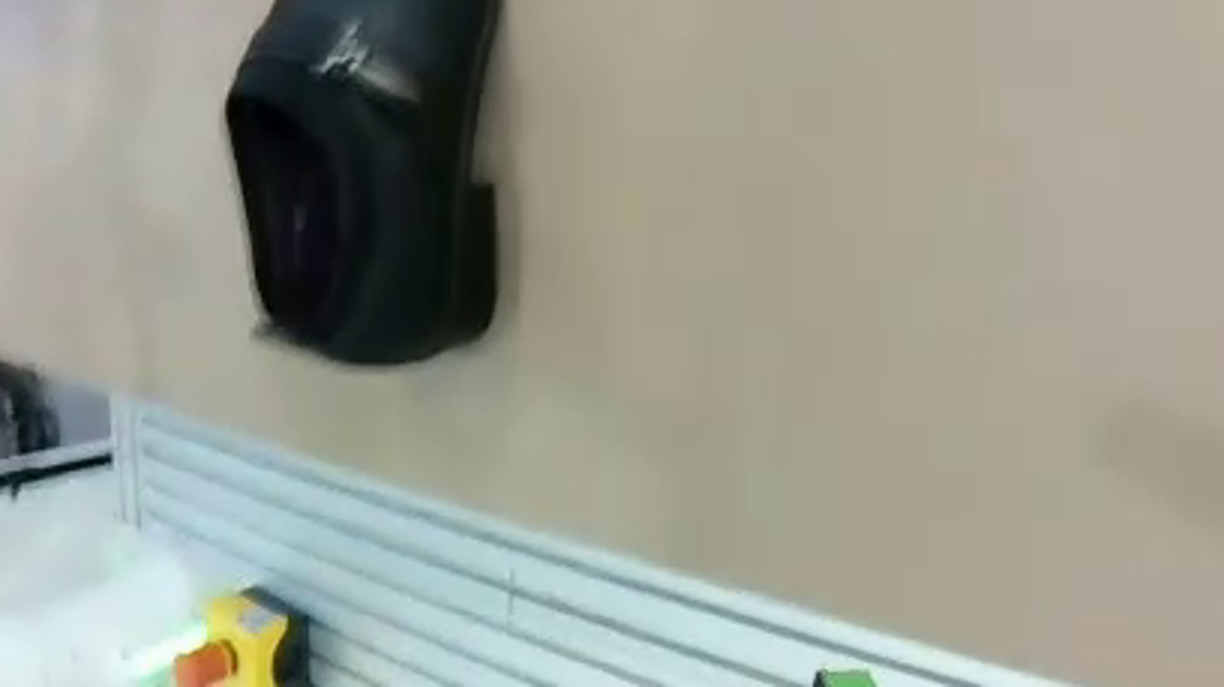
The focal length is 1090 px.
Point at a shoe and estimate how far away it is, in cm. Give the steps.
Location: (364, 67)
Edge pixels: (242, 63), (485, 68)
Size in the image = √((485 - 242)² + (68 - 63)²) = 243 px
True size ≈ 10.1 cm
Depth = focal length · true size / size in the image = 1090 · 10.1 / 243 = 45.3 cm
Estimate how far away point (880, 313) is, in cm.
36.4
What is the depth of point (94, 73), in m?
0.691
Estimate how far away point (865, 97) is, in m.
0.353
